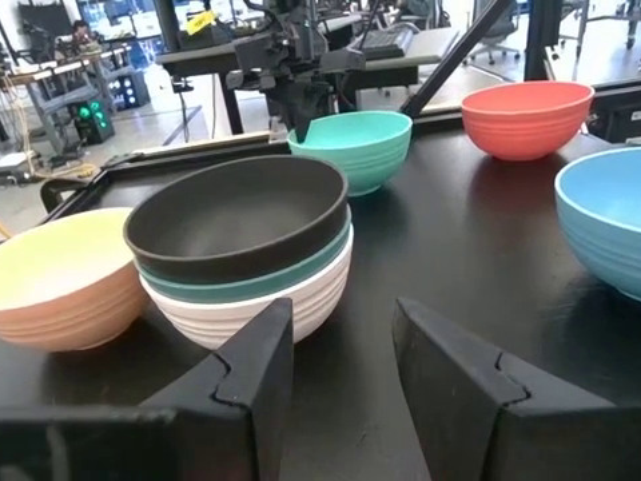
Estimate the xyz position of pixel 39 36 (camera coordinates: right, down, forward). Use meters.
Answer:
(-2.773, -2.008, 4.133)

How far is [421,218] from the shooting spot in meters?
0.46

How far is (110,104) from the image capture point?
5084 millimetres

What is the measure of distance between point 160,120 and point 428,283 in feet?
16.74

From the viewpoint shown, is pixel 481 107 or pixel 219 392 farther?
pixel 481 107

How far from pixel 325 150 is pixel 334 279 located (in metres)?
0.23

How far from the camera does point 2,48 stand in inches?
147.50

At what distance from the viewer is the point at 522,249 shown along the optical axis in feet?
1.27

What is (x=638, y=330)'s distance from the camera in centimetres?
28.9

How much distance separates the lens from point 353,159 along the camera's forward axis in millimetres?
473

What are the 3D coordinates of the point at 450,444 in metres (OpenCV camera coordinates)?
(0.022, 0.035, 0.075)

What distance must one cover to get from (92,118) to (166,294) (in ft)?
16.98

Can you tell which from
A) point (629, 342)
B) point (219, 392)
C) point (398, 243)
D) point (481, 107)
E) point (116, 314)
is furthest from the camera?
point (481, 107)

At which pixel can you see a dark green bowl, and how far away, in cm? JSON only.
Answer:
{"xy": [277, 278], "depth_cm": 24.3}

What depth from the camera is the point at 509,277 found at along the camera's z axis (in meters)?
0.35

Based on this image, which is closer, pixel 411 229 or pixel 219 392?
pixel 219 392

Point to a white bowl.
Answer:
[257, 305]

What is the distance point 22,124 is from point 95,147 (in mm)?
670

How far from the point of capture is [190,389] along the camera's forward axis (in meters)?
0.06
